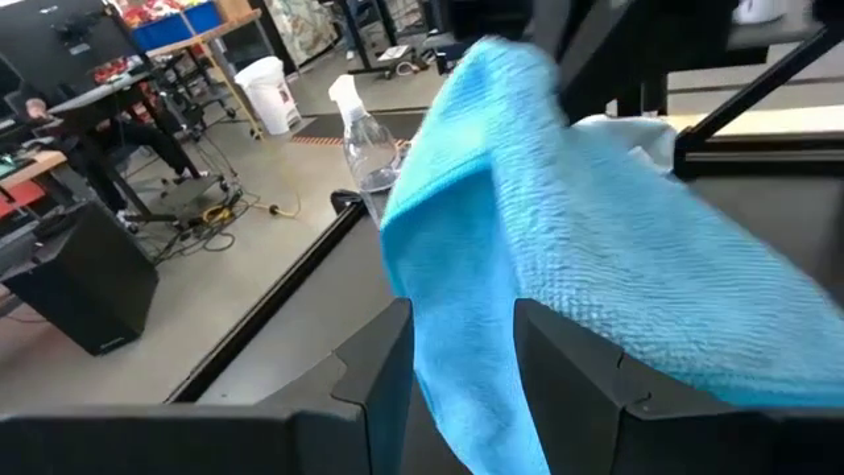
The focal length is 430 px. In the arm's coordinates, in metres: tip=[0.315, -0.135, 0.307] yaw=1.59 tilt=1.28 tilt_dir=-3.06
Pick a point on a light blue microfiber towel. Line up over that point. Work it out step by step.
Light blue microfiber towel: pixel (534, 215)
Where the gripper would land: below the picture
Error right in the picture ≈ 0.022 m
Error up in the picture ≈ 0.021 m
Picture right, in the arm's axes = (cos(yaw), sin(yaw)) = (cos(1.59), sin(1.59)) = (-0.019, 1.000)
Picture up, in the arm's axes = (-sin(yaw), cos(yaw)) = (-1.000, -0.019)
Move = error right × picture right + error up × picture up = 0.022 × (-0.019, 1.000) + 0.021 × (-1.000, -0.019) = (-0.021, 0.022) m
New position = tip + move = (0.315, -0.135) + (-0.021, 0.022) = (0.294, -0.113) m
Length of the move = √((-0.021)² + 0.022²) = 0.030 m
Lined up already (within 0.02 m)? 0.030 ≥ 0.02, so no
